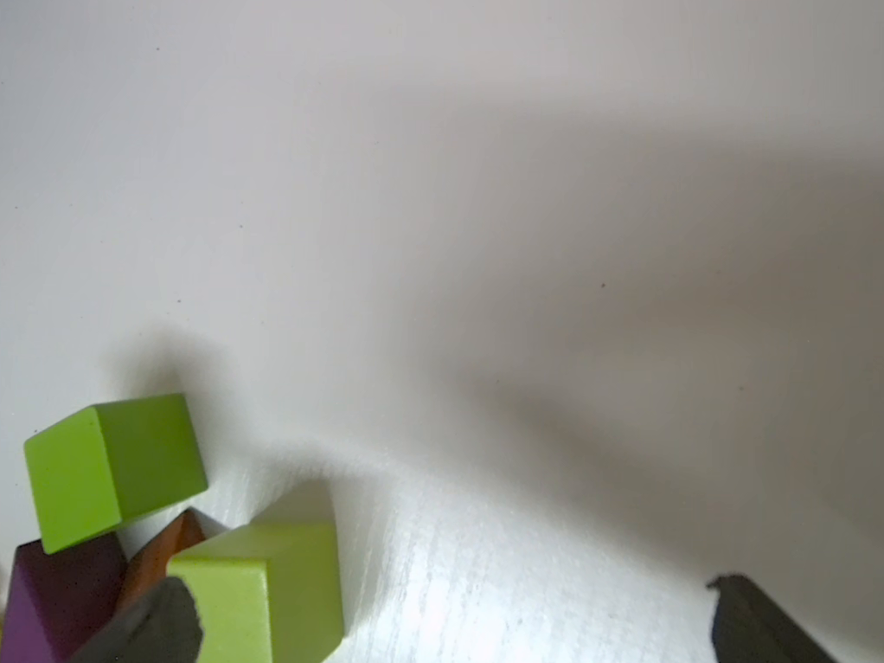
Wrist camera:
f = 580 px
<question>How far must the end effector move forward until its tips are level with the green cube at column 263, row 610?
[A] 0.4 inches
[B] 1.0 inches</question>
<answer>[B]</answer>
<question>quick check: the green cube at column 263, row 610 left or right of the tool tip
[A] left
[B] right</question>
<answer>[A]</answer>
